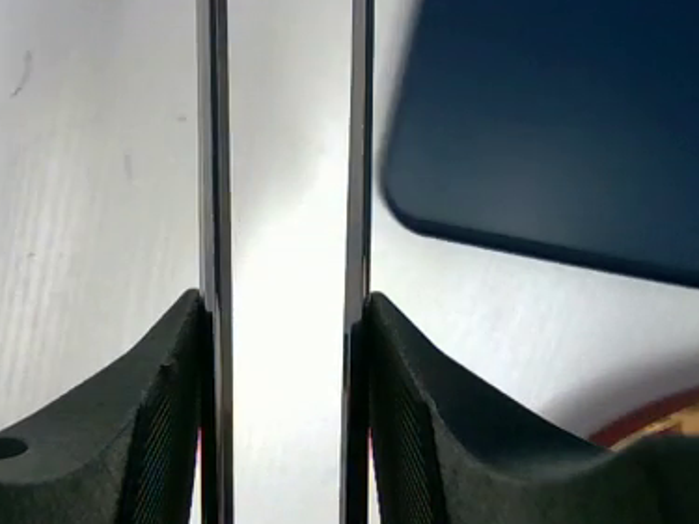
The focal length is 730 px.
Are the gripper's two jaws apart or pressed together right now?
Apart, with a gap between
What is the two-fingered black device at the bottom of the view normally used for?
Grasping and picking things up
Is the point at pixel column 634, row 38 less than 80 centimetres away from where the picture was taken? Write 1 for yes and 0 for no.
1
distance the point at pixel column 634, row 38 and point column 481, row 256
Answer in centimetres.
About 11.0 centimetres apart.
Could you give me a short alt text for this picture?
Robot gripper above a pale surface beside a dark blue flat object
camera to point column 258, row 254 distance pls
Answer in centimetres.
It's roughly 30.9 centimetres from the lens.
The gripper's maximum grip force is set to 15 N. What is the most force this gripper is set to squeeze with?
The gripper's maximum grip force is set to 15 N.
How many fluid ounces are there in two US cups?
16 fluid ounces
